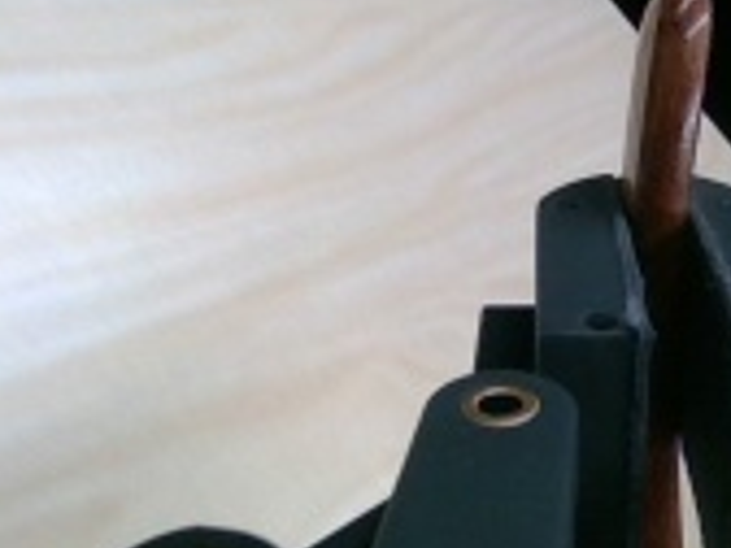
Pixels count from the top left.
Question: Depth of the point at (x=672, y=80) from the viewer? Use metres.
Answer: 0.090m

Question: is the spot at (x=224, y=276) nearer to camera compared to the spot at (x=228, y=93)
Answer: Yes

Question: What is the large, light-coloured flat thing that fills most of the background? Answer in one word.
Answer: Table

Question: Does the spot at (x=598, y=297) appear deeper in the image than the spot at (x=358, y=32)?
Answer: No

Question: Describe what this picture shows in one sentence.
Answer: A dark gripper holds a slim, shiny brown object between its jaws above a pale surface with wood grain.

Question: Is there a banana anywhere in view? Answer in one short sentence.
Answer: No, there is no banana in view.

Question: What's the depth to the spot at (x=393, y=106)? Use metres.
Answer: 0.345m

